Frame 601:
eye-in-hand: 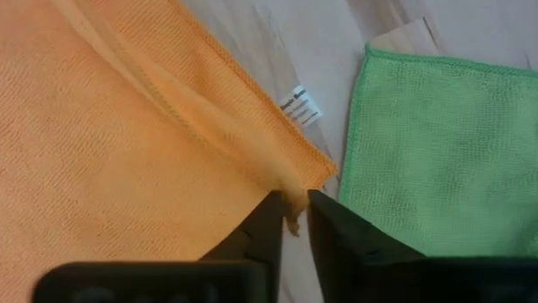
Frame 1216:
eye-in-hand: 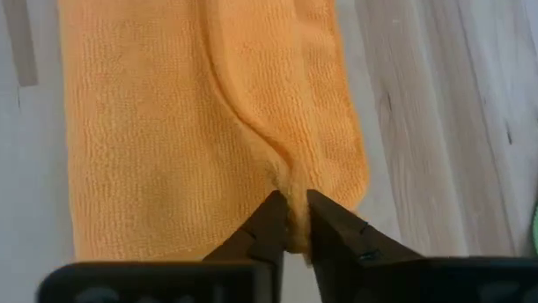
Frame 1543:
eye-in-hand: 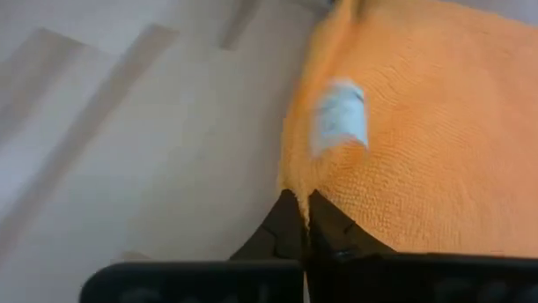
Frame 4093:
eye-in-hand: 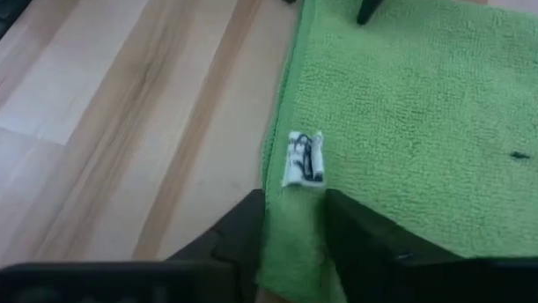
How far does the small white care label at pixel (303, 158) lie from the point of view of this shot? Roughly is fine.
12 cm.
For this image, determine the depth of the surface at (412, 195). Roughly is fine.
11 cm.
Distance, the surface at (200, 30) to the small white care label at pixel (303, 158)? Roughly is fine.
8 cm.
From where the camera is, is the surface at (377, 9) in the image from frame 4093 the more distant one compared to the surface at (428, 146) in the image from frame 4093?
Yes.
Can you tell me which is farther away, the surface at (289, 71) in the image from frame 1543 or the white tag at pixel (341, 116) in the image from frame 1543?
The surface at (289, 71) in the image from frame 1543.
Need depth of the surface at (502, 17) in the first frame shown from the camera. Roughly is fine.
17 cm.
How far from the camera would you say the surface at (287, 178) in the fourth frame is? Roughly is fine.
11 cm.
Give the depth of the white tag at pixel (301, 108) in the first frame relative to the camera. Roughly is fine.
17 cm.
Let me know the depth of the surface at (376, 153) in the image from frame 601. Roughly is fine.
16 cm.
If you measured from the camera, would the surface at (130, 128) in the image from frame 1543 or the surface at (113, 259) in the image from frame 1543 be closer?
The surface at (113, 259) in the image from frame 1543.
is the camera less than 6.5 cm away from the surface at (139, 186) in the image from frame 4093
No.
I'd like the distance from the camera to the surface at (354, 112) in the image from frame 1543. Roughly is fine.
11 cm.
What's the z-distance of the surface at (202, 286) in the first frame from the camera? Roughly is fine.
3 cm.
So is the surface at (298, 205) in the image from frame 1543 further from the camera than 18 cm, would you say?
No.
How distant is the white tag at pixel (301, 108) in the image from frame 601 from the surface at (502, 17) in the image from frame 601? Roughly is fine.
13 cm.
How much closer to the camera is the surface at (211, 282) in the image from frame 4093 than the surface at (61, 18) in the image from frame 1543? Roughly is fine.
10 cm.
